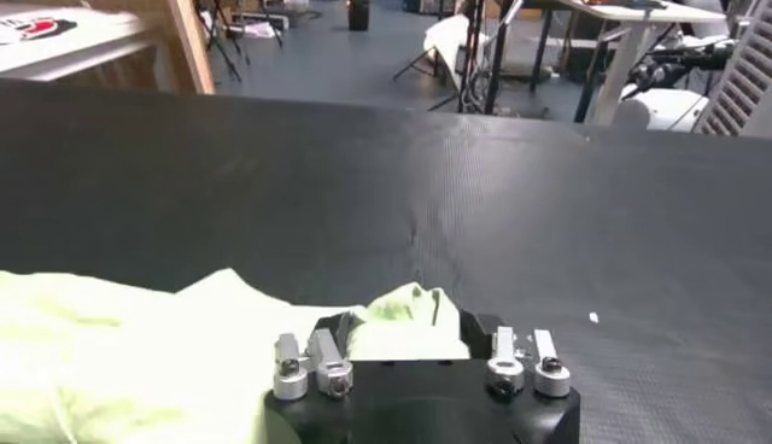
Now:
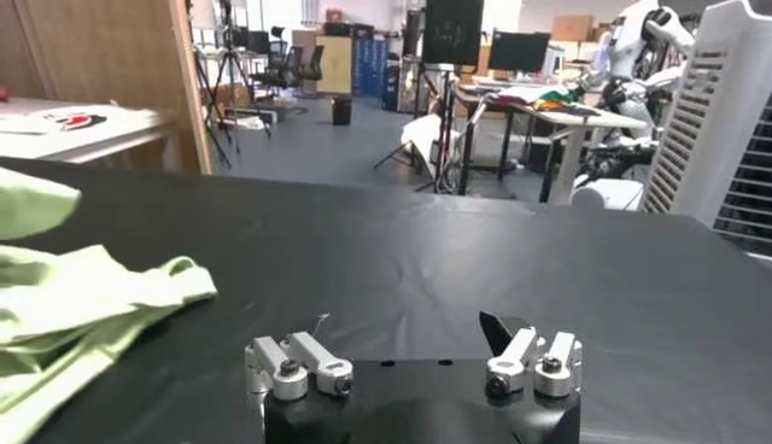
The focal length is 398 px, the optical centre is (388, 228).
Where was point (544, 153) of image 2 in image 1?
[586, 59]
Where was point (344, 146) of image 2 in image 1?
[361, 55]
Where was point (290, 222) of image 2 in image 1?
[277, 155]
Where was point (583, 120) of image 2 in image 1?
[644, 14]
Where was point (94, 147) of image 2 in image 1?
[63, 61]
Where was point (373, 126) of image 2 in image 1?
[393, 30]
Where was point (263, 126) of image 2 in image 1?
[274, 33]
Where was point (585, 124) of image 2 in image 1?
[647, 20]
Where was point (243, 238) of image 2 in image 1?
[216, 178]
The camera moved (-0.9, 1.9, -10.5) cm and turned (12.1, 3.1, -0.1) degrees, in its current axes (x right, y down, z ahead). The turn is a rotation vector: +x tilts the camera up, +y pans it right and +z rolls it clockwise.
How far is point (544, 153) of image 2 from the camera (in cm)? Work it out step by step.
Same point in image 1: (586, 59)
Lens distortion: small
Without the rotation = (586, 59) rotated by (-12.1, -3.1, 0.1) degrees = (549, 154)
Shift in x = 549 - 544 = 5 px, too small to triangulate
Depth by eye ≈ 377.4 cm
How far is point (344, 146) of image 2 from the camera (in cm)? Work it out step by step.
Same point in image 1: (361, 55)
Lens distortion: small
Without the rotation = (361, 55) rotated by (-12.1, -3.1, 0.1) degrees = (342, 147)
Shift in x = 342 - 344 = -2 px, too small to triangulate
Depth by eye ≈ 418.5 cm
